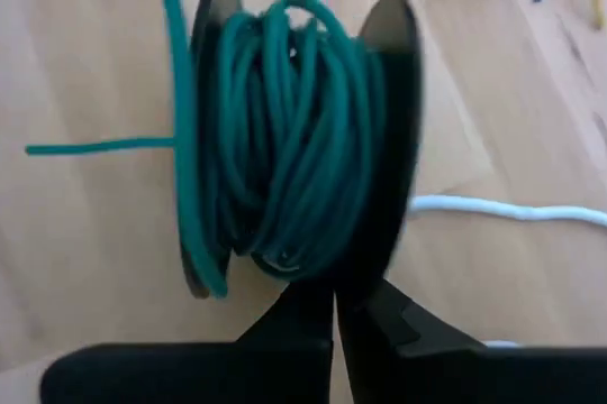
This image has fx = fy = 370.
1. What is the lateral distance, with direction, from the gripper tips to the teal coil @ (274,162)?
The left/right gap between the gripper fingers and the teal coil @ (274,162) measures 1.6 centimeters to the left.
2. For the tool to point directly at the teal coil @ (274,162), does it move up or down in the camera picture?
To be aimed dead at the teal coil @ (274,162), I should move in my camera view up.
